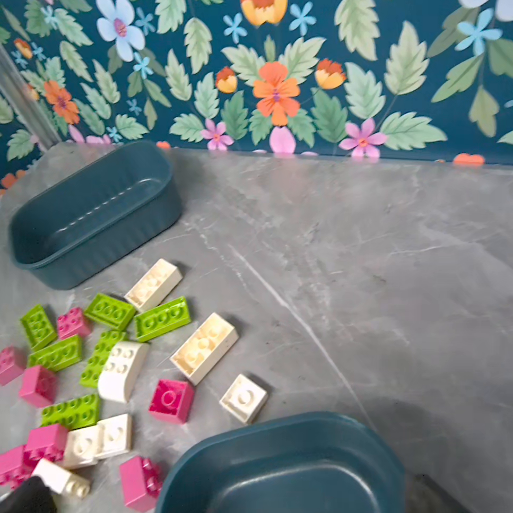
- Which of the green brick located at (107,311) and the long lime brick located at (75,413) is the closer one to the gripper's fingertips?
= long lime brick
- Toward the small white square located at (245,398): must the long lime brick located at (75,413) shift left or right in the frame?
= right
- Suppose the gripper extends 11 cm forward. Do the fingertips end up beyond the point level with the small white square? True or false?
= false
